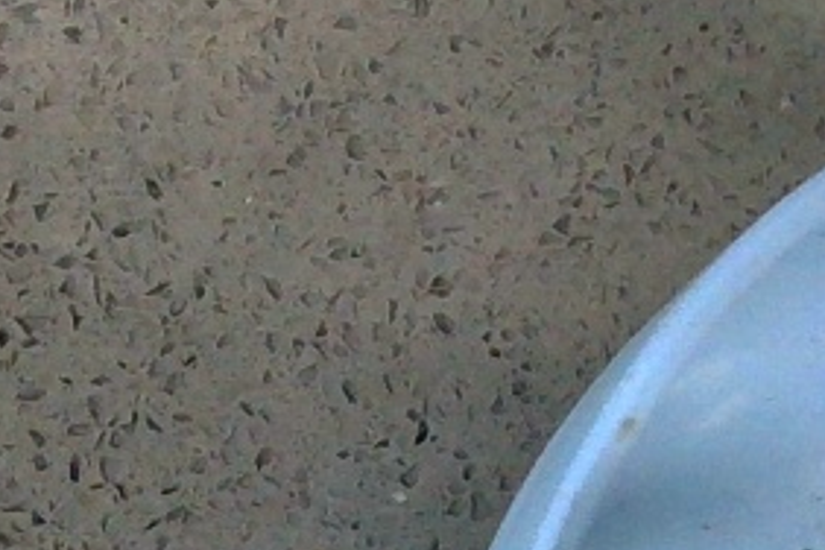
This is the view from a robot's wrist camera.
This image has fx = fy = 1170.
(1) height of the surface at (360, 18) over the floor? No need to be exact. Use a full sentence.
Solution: Measured up from the floor, the surface at (360, 18) is at 0cm.
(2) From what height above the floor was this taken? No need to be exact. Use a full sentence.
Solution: The lens's height over the floor is 14cm.
